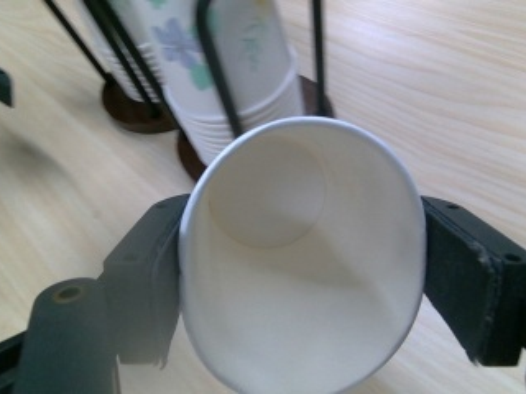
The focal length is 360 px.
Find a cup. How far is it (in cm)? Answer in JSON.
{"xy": [303, 227], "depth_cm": 16.6}
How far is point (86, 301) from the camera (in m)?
0.06
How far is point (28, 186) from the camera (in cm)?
26.4
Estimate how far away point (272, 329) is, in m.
0.11
